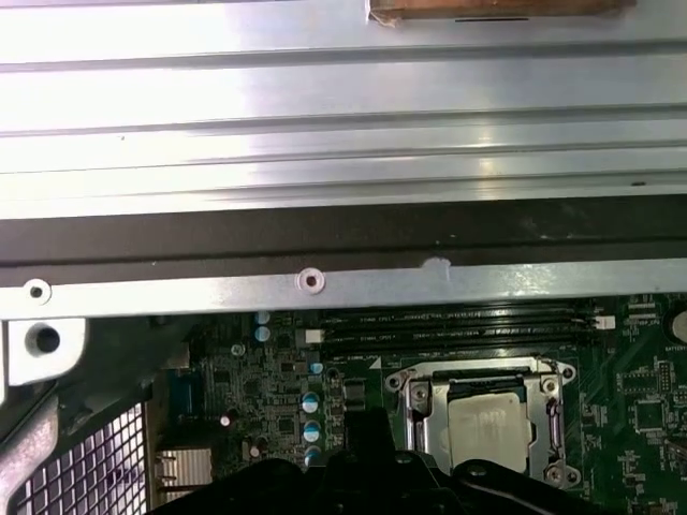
Input: is the camera less than 0.1 metres away from the point at (318,405)
Output: Nope
Input: Between the point at (296,76) and the point at (321,486), which is nearer the lens?
Output: The point at (321,486)
Input: How far back from the lens is the point at (523,469)? Round it.
Output: 0.22 metres
Input: Can you tell how far the cover seen at (420,428) is from the camera? Round it.
Output: 0.22 metres
Input: So how far away from us is the point at (54,229) in this picture? Round it.
Output: 0.08 metres
Input: Tell me the distance between the camera and the cpu seen at (490,424). Round it.
Output: 0.22 metres
Input: what is distance of the point at (611,407) to the camera
Round it.
Output: 0.23 metres
Input: Work out how far the point at (652,136) is from the camera's viewpoint. Round it.
Output: 0.26 metres
